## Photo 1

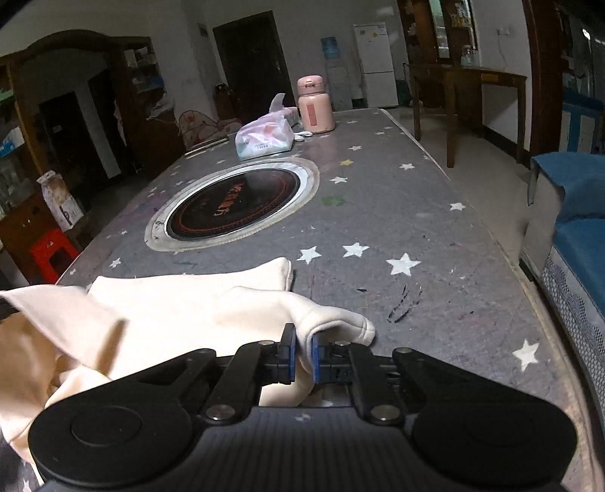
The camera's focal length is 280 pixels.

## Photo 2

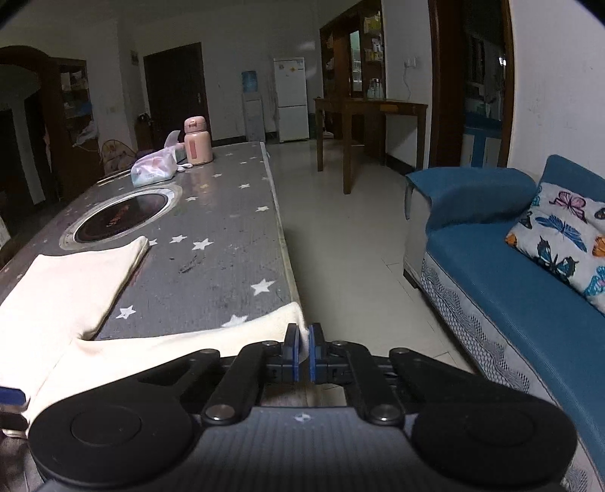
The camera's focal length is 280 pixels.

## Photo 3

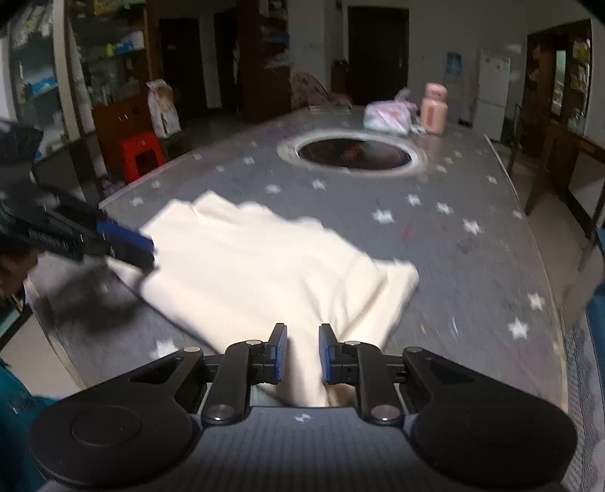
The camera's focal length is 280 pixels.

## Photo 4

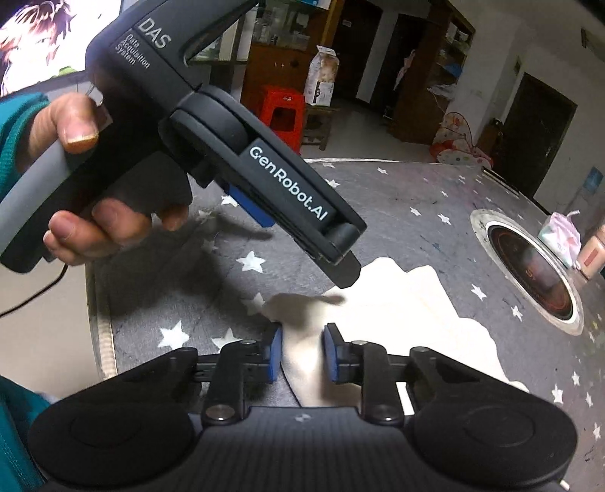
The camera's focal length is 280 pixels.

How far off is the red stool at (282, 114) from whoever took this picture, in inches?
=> 70.0 inches
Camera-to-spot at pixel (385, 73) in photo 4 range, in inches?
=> 146.0 inches
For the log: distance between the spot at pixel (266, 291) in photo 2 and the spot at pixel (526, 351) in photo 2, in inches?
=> 27.1 inches
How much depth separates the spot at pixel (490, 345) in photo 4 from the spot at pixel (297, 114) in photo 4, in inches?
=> 62.7 inches
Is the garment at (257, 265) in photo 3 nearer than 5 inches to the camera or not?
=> Nope
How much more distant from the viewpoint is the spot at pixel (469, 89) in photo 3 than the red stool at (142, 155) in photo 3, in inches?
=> 58.9 inches
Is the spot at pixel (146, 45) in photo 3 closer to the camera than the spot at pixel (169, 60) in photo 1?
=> Yep
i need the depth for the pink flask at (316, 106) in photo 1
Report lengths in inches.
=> 23.8 inches
